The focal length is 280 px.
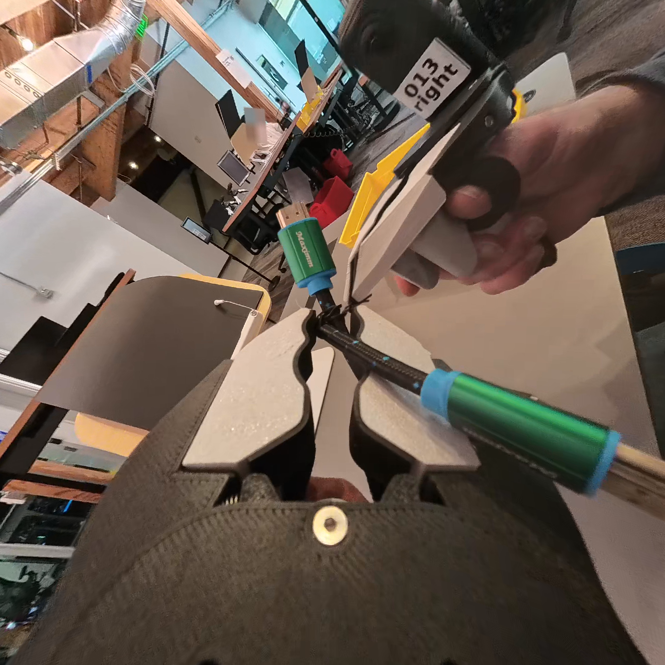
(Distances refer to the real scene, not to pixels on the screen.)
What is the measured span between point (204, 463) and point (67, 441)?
4.169 m

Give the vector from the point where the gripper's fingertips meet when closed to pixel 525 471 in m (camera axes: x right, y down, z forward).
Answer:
(0.042, 0.041, -0.082)

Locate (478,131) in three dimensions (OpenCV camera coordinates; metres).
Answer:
(0.066, -0.092, 0.127)

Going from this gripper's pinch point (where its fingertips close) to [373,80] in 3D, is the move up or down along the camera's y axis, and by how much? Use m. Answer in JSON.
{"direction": "up", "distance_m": 0.155}

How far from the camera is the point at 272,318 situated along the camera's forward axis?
10.038 ft

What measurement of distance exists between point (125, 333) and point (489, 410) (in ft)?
2.100

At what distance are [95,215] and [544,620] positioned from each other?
5.566 meters

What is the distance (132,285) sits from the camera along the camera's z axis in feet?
2.045

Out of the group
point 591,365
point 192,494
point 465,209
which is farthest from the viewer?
point 591,365

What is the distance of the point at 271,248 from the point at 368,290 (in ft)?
16.396

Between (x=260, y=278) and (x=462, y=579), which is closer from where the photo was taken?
(x=462, y=579)

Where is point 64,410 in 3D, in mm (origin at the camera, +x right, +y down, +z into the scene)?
(-1296, 376, 1348)

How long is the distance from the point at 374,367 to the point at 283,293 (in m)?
3.214

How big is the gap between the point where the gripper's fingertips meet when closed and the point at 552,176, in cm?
14.9

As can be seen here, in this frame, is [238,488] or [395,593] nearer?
[395,593]

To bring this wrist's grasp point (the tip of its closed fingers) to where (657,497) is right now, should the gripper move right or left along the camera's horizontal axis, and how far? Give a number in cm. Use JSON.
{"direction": "right", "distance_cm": 4.8}

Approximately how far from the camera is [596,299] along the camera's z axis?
0.274 meters

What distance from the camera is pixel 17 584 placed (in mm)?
4040

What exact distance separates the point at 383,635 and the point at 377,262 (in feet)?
0.390

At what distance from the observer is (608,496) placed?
20.8 cm

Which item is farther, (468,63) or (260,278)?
(260,278)

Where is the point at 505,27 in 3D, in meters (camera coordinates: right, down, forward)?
(1.199, -2.118, 1.937)

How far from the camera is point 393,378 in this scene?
79 millimetres

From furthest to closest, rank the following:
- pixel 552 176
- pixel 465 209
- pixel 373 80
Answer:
pixel 373 80
pixel 552 176
pixel 465 209

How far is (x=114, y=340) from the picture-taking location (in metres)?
0.531

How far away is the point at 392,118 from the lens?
3250mm

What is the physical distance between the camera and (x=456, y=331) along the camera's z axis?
1.235 ft
